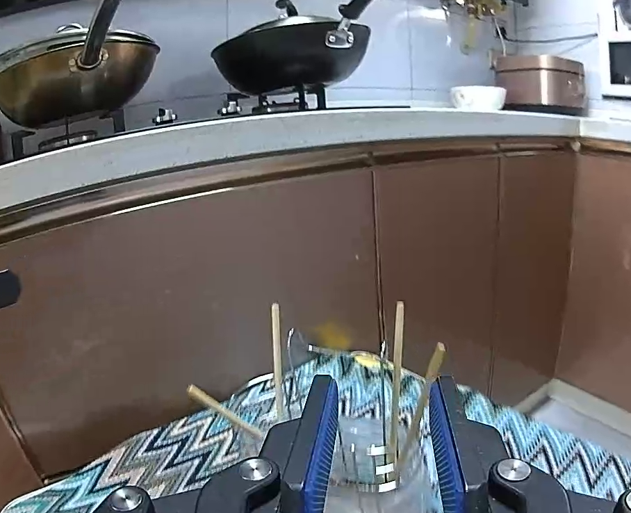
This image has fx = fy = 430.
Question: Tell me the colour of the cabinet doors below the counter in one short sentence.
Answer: The cabinet doors are brown.

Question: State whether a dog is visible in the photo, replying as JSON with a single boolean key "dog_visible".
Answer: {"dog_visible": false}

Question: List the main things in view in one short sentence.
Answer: There are two lidded pans on a stove, a countertop, brown cabinets, a small white bowl, a zigzag cloth, a clear container with sticks, and black and blue gripper fingers.

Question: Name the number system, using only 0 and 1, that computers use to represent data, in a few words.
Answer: The binary system

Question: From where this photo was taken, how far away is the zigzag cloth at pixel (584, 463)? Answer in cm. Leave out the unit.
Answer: 33.1

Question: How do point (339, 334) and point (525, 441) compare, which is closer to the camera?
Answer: point (525, 441)

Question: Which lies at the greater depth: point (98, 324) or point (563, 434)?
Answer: point (98, 324)

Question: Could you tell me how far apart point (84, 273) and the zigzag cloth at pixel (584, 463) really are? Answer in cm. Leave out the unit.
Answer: 56.7

